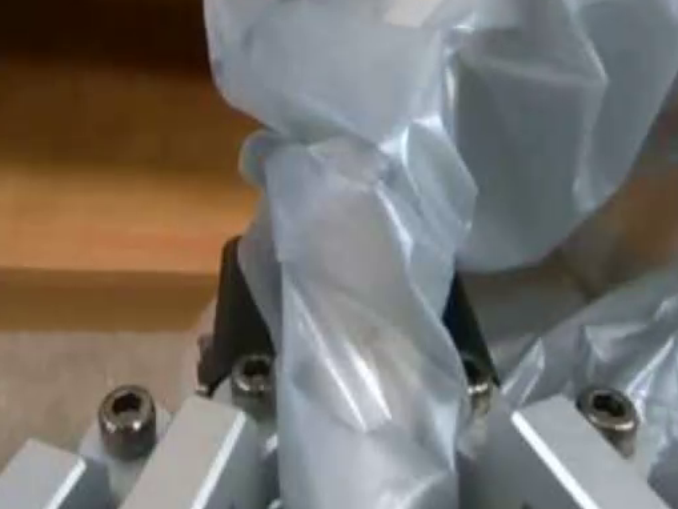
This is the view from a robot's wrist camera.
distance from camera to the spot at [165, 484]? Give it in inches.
3.2 in.
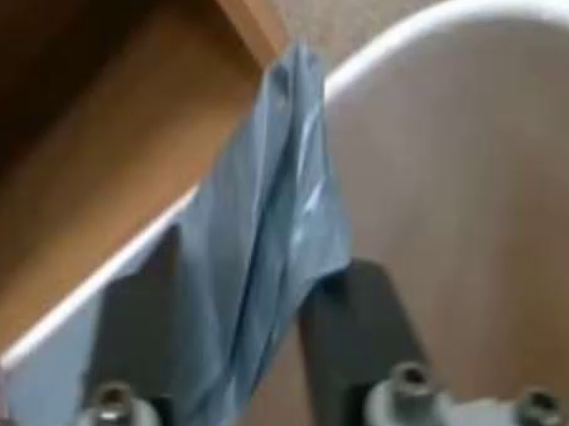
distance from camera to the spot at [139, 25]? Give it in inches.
23.2 in.
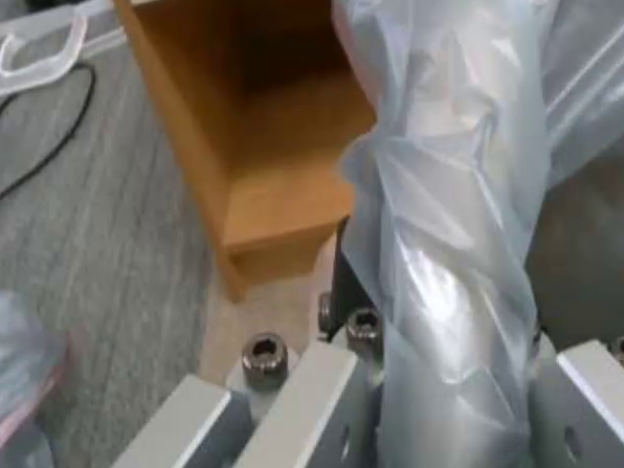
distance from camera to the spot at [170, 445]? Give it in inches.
3.3 in.
